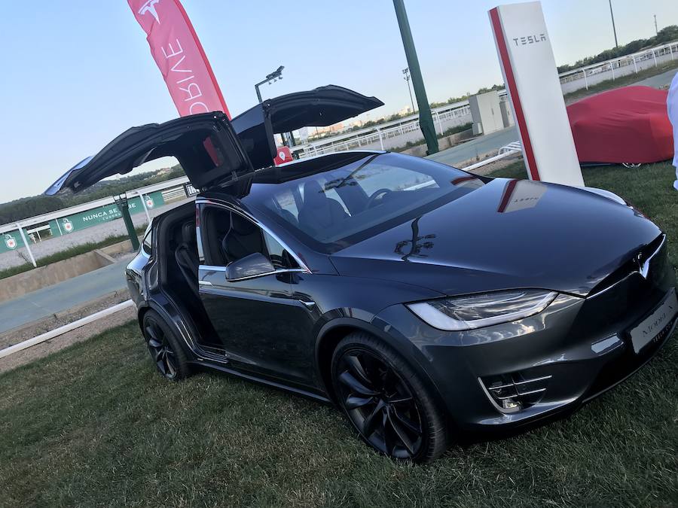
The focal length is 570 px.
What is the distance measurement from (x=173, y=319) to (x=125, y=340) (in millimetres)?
2712

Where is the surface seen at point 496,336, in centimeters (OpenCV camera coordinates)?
(62, 33, 226)

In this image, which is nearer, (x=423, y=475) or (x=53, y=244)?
(x=423, y=475)

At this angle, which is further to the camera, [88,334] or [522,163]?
[522,163]

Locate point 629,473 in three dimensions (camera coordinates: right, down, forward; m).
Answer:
(1.12, 0.85, 2.21)

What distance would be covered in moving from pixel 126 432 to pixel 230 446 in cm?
118

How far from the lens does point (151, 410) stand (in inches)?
176

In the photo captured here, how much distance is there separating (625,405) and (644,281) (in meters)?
0.61

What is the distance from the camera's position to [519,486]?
235 centimetres

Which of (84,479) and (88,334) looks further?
(88,334)

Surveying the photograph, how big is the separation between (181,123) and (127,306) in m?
5.03

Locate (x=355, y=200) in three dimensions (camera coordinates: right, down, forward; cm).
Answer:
(10, -34, 359)

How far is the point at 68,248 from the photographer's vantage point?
1889 cm

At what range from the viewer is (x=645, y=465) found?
2.24 m

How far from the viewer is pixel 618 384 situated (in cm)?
239

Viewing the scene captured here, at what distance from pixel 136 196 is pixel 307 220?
680 inches

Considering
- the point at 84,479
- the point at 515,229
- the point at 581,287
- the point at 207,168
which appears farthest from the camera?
the point at 207,168

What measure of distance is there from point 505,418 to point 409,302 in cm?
60

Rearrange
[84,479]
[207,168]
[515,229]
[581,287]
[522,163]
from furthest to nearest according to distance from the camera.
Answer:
[522,163], [207,168], [84,479], [515,229], [581,287]

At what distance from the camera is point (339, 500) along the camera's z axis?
8.55ft

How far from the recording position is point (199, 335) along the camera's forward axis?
15.2ft

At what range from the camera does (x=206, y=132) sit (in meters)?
5.21

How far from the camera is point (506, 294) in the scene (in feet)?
7.55
